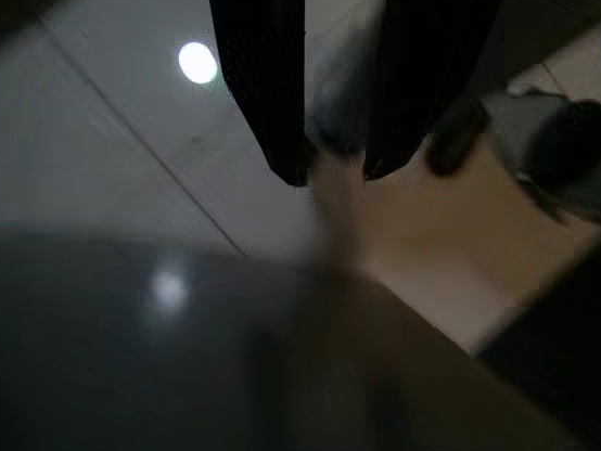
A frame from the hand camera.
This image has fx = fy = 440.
The surface at <190, 210> and the surface at <235, 250> sit about 9.1 cm from each other.
The distance from the camera to the surface at <156, 129> is 63.0 cm.
The nearer to the camera, of the surface at <299, 170> and the surface at <190, 210>, is the surface at <299, 170>.
Along the camera's viewing axis, the surface at <367, 252> is 68.8 cm out.
The surface at <234, 216> lies at roughly 66.0 cm from the camera.
